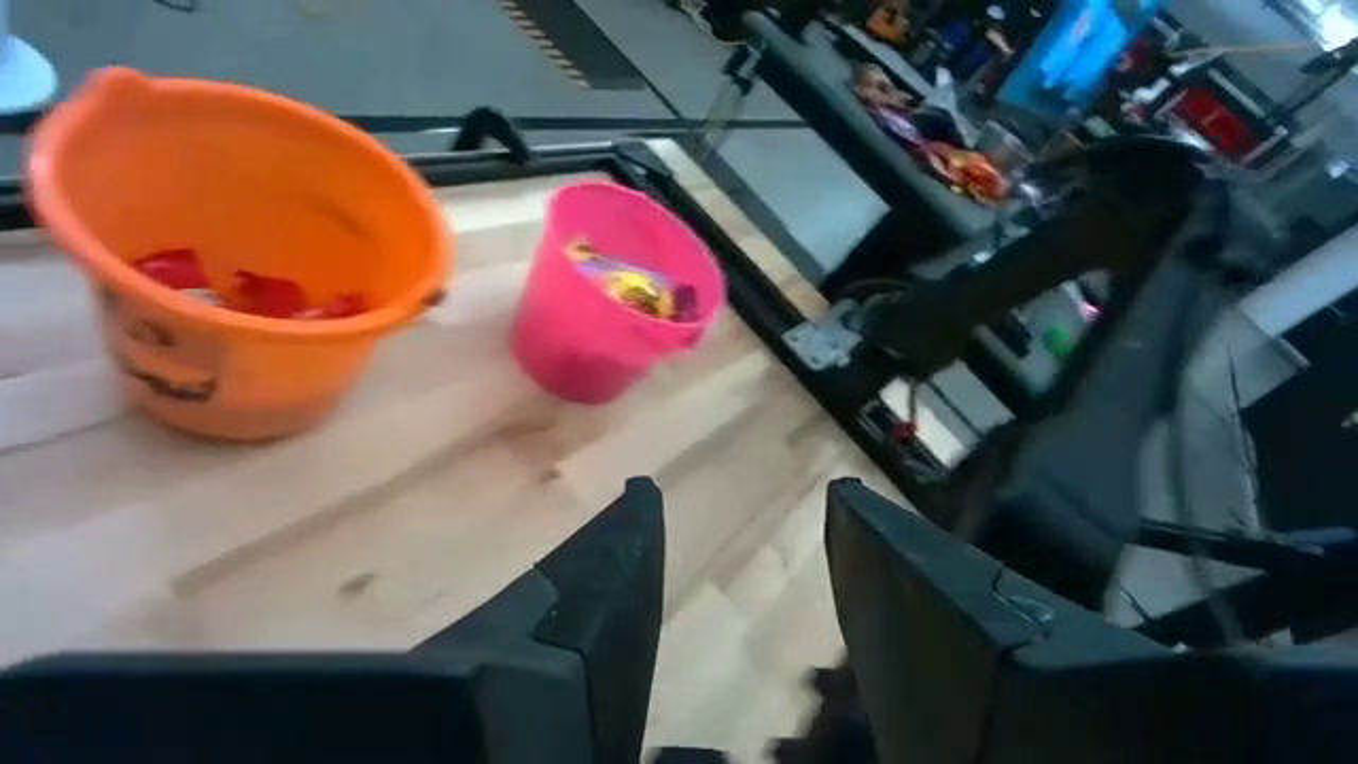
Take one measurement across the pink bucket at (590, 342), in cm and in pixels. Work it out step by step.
Real size ≈ 16.8 cm
Edges: (593, 402), (651, 202)
Size in the image = √((651 - 593)² + (402 - 202)²) = 208 px
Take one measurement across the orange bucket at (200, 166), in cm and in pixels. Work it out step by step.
Real size ≈ 15.9 cm
Edges: (109, 345), (330, 116)
Size in the image = √((330 - 109)² + (345 - 116)²) = 318 px
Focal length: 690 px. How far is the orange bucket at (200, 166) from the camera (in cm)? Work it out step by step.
Distance = focal length × real size / size in the image = 690 × 15.9 / 318 = 34.5 cm
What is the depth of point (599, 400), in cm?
53.7
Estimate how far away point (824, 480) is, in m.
0.644
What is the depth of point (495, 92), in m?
2.408
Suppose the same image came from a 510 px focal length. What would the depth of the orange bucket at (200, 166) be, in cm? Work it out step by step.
Distance = focal length × real size / size in the image = 510 × 15.9 / 318 = 25.5 cm
